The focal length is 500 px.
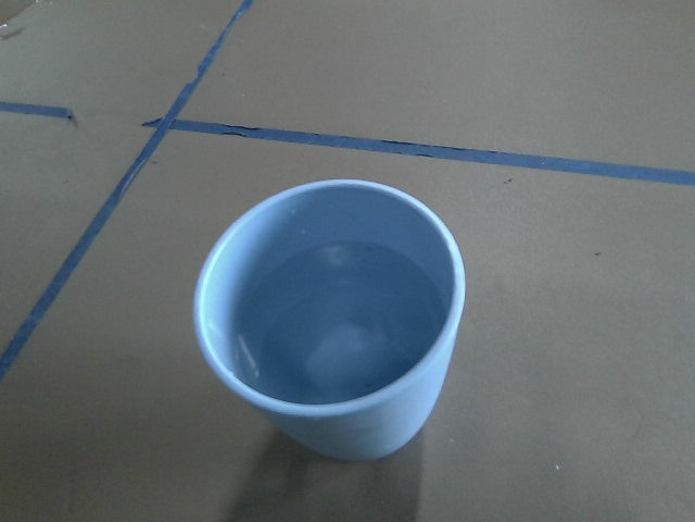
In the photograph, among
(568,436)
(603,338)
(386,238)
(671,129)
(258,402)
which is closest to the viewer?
(258,402)

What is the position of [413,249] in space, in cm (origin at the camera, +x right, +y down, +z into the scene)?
(2.2, -0.3, 17.3)

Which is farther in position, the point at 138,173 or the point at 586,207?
the point at 138,173

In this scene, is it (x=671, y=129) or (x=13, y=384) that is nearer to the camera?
(x=13, y=384)

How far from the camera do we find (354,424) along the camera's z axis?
5.36 inches

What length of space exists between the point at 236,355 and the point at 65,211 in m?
0.229

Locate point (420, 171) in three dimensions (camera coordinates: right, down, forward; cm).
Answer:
(4.4, -5.3, 30.5)

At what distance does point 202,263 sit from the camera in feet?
0.944

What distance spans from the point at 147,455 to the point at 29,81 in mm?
351

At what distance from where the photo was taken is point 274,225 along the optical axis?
17.0 centimetres

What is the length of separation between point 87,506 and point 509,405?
192 mm

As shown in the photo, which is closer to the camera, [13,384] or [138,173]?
[13,384]

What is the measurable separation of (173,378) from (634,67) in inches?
13.45

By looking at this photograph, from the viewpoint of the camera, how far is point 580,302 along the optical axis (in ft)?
0.803

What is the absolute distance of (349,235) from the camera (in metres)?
0.182

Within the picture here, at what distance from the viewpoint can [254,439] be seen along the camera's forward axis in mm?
228

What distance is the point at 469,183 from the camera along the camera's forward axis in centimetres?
29.5

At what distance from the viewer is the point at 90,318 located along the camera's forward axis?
0.277 meters

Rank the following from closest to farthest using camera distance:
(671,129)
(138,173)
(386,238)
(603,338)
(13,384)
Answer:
(386,238)
(603,338)
(13,384)
(671,129)
(138,173)

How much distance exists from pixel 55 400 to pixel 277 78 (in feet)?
0.844

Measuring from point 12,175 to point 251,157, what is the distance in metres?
0.176

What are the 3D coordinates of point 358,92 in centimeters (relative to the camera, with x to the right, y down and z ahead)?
(0.7, -11.7, 35.3)

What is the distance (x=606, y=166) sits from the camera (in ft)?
0.943
